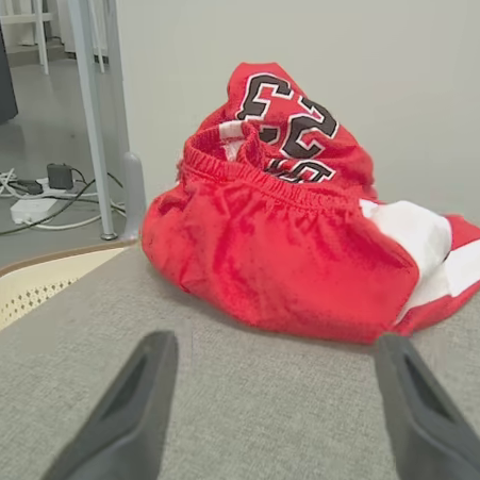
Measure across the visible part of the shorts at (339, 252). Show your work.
Real size ≈ 20.5 cm
Opposite edges: (184, 145), (439, 322)
Apparent size = √((439 - 184)² + (322 - 145)²) = 310 px
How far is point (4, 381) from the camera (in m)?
0.268
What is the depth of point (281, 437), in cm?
23.3
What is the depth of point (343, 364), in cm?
27.3
